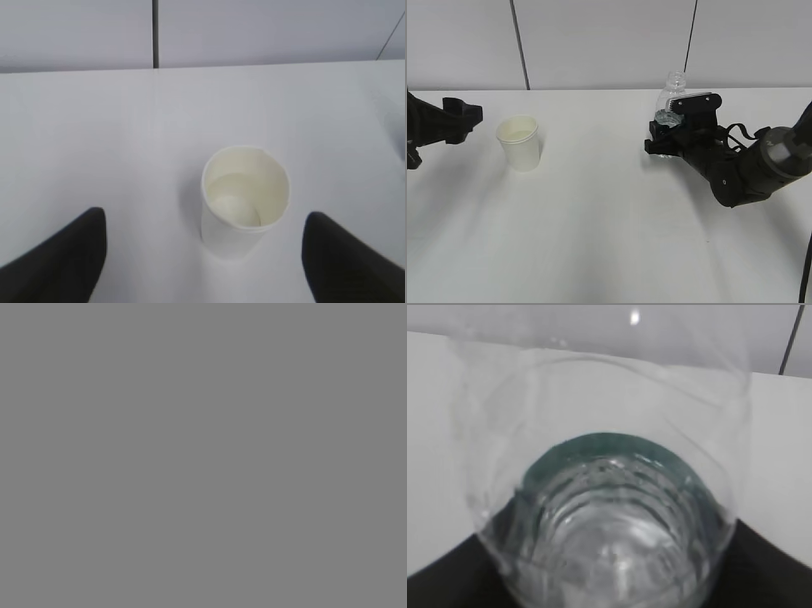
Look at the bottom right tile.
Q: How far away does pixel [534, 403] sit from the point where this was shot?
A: Somewhere near 28.5 cm.
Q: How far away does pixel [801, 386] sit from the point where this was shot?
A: Somewhere near 28.2 cm.
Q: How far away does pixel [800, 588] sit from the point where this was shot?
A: Somewhere near 6.7 cm.
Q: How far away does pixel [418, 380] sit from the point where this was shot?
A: Somewhere near 31.2 cm.
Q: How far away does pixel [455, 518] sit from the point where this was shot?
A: Somewhere near 20.0 cm.
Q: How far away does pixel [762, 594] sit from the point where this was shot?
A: Somewhere near 6.6 cm.
